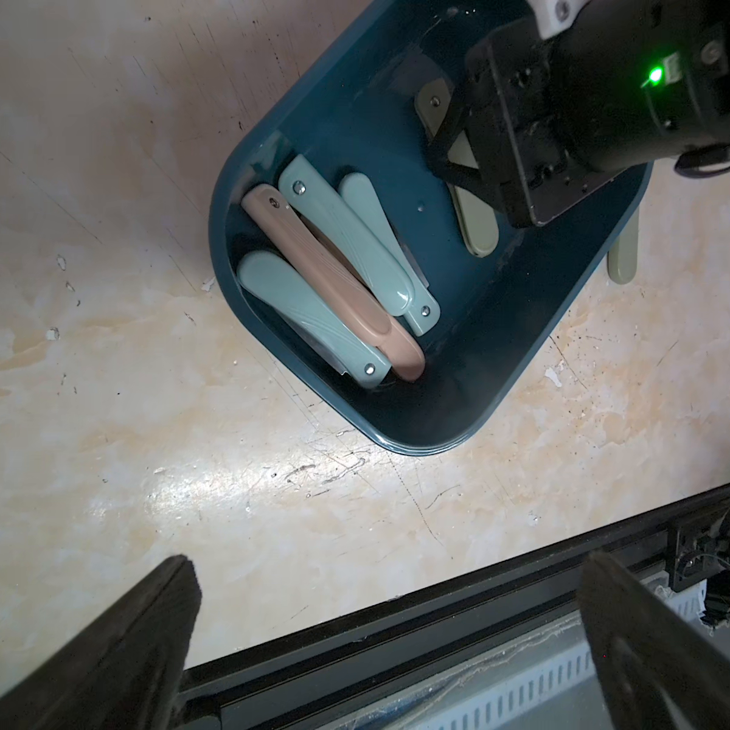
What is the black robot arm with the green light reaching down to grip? An olive-green folding knife
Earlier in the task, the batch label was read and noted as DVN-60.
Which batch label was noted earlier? DVN-60
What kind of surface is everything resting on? It's a glossy, cream-coloured surface with a marble-like pattern and some scratches.
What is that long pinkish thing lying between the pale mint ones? A folding knife
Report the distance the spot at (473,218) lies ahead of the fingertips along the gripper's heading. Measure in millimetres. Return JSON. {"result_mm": 199}
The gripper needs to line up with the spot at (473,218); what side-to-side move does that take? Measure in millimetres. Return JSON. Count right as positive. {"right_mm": 57}
